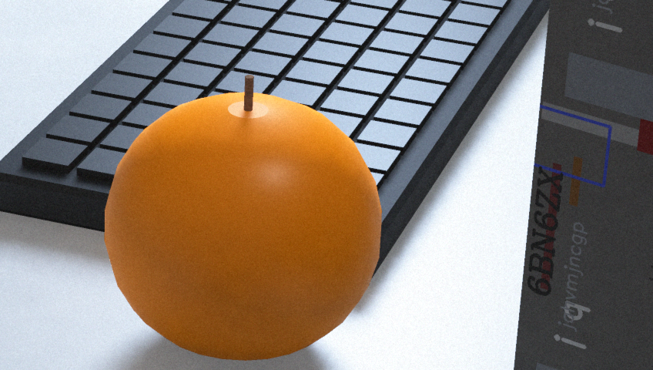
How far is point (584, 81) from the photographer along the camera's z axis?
2.064 ft

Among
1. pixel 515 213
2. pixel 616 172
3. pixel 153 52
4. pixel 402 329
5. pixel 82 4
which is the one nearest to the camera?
pixel 616 172

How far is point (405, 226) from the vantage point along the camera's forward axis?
2.549ft

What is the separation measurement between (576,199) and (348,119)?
182 mm

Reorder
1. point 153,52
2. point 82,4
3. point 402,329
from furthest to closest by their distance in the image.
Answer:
point 82,4
point 153,52
point 402,329

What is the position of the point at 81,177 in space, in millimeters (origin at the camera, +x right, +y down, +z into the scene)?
(-78, -2, 771)

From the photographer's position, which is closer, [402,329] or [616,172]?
[616,172]

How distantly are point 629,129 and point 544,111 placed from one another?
0.025 meters

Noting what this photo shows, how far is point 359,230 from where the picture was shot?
67.6cm

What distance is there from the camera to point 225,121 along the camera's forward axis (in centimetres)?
67.5

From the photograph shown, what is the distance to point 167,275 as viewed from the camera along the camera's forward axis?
66.6 centimetres

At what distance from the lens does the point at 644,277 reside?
641 millimetres

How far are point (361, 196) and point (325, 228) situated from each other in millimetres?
19

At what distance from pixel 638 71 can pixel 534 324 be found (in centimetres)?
8.5

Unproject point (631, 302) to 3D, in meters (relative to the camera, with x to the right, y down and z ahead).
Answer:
(0.081, 0.031, 0.646)

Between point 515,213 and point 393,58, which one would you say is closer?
point 515,213

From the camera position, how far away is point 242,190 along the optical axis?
25.96 inches

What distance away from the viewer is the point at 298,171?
66.5 cm

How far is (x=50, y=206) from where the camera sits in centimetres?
76.8

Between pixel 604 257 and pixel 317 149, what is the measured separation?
8.6cm

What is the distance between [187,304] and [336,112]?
0.555ft

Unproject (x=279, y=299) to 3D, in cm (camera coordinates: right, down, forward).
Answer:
(-1.3, 3.1, 66.5)
